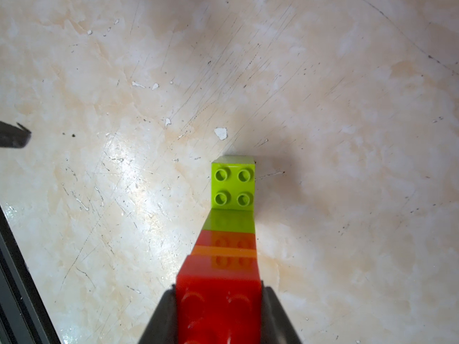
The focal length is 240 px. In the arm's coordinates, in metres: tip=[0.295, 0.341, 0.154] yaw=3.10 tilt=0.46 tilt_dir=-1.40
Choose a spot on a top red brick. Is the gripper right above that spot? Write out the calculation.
Top red brick: pixel (218, 321)
Where the gripper would land: (217, 302)
Gap right in the picture ≈ 0.001 m
Gap up in the picture ≈ -0.002 m
Picture right, in the arm's axes = (cos(yaw), sin(yaw)) = (cos(3.10), sin(3.10)) = (-0.999, 0.042)
Picture up, in the arm's axes = (-sin(yaw), cos(yaw)) = (-0.042, -0.999)
Move = gap right · picture right + gap up · picture up = 0.001 · (-0.999, 0.042) + (-0.002) · (-0.042, -0.999) = (-0.001, 0.002) m
Target = tip + move = (0.295, 0.341) + (-0.001, 0.002) = (0.294, 0.343) m
Distance to move = √((-0.001)² + 0.002²) = 0.002 m
Lined up (within 0.02 m)? 0.002 < 0.02, so yes
